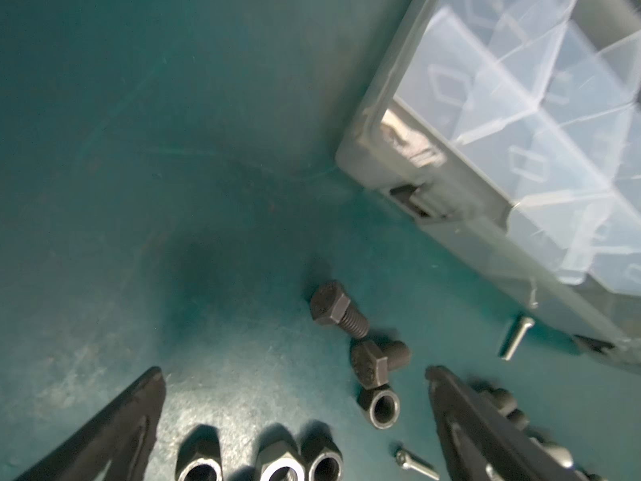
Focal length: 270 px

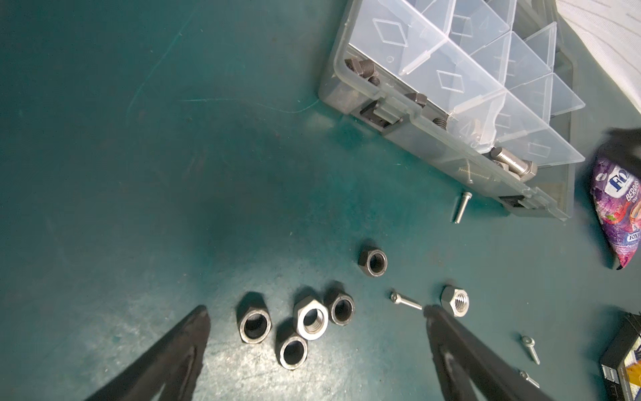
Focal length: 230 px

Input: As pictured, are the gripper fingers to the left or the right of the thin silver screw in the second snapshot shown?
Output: left
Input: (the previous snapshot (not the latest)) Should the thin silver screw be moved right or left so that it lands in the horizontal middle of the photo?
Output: left
